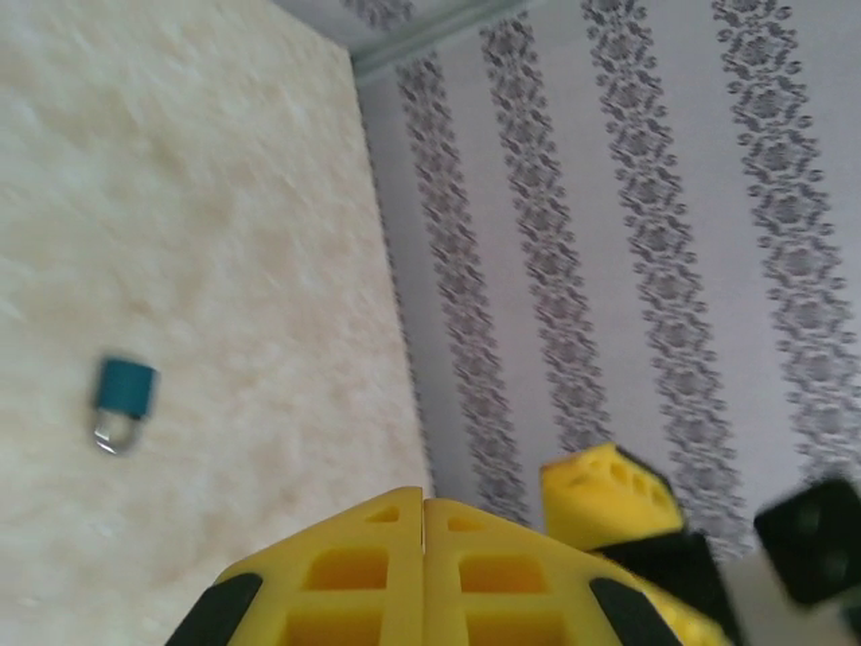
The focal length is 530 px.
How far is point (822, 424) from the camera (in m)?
0.587
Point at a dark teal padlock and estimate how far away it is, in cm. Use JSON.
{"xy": [127, 382], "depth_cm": 35.4}
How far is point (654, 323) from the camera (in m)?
0.654
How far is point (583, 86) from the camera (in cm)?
66.8
